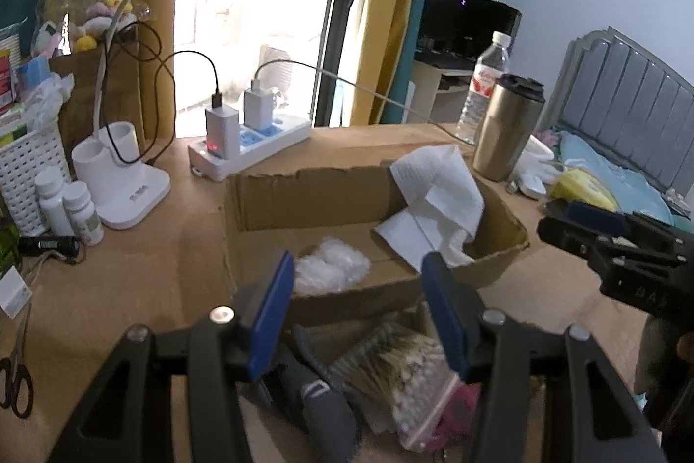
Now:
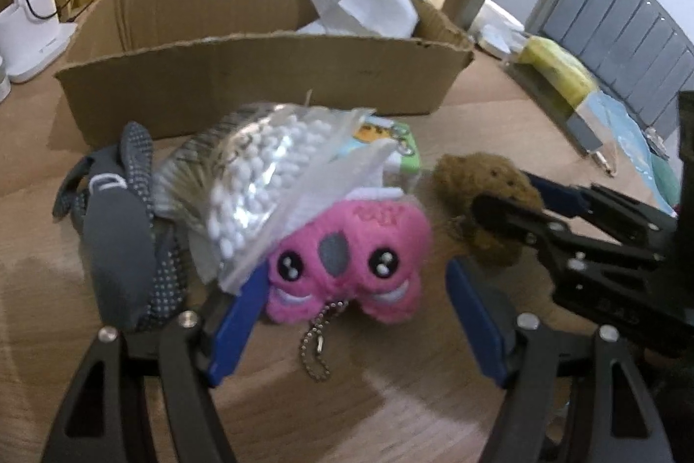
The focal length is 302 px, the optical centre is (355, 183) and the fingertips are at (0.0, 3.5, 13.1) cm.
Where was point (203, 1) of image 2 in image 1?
[313, 192]
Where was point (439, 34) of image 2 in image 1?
[502, 221]
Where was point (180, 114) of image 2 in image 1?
[331, 315]
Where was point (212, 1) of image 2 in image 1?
[321, 192]
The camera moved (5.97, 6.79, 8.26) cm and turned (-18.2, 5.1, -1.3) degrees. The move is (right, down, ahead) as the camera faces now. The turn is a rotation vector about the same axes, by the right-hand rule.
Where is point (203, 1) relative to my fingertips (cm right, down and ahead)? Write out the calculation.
Match in image 1: (313, 192)
Lens distortion: too large to triangulate
Depth ≈ 18.9 cm
Right of the camera ≈ -12.4 cm
Down from the camera ≈ -14.8 cm
Offset = (right, down, depth) − fingertips = (-12.4, -14.8, 18.9) − (0.0, 3.5, 13.1) = (-12.4, -18.3, 5.8) cm
Would the fingertips close on that exact spot? no
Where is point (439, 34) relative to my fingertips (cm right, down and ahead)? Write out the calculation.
Match in image 1: (502, 221)
Lens distortion: too large to triangulate
Depth ≈ 21.5 cm
Right of the camera ≈ 6.8 cm
Down from the camera ≈ -12.0 cm
Offset = (right, down, depth) − fingertips = (6.8, -12.0, 21.5) − (0.0, 3.5, 13.1) = (6.8, -15.5, 8.4) cm
Would the fingertips close on that exact spot? no
